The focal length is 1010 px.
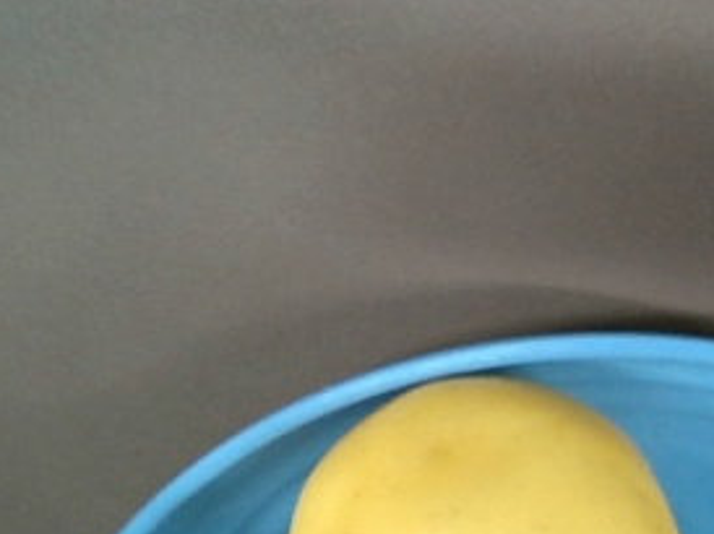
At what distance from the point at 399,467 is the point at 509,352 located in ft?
0.071

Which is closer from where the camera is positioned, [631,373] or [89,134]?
[631,373]

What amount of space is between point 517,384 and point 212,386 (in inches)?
2.25

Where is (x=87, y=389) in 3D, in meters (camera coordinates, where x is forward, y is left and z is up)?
(0.178, 0.044, -0.020)

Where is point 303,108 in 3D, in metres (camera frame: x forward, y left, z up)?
(0.156, 0.008, 0.024)

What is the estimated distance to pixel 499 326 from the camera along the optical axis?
0.158 meters

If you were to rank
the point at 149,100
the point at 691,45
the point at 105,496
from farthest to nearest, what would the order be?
the point at 105,496, the point at 149,100, the point at 691,45

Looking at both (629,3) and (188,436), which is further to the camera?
(188,436)

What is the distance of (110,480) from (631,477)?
0.094 metres

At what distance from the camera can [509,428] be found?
0.130m

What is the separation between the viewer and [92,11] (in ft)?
0.527

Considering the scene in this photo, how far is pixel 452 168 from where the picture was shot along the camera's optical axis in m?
0.153

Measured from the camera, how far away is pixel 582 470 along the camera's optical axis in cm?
12.7

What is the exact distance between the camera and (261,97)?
0.517 ft

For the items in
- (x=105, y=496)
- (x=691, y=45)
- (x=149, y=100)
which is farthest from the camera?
(x=105, y=496)

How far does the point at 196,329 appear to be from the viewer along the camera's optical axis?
0.170 meters

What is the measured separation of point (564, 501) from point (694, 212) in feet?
0.164

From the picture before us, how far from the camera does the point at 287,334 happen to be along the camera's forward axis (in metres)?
0.167

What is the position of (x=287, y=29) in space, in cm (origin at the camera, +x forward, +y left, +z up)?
(15.4, 1.0, 3.5)

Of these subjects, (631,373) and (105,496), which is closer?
(631,373)

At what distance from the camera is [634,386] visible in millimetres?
144
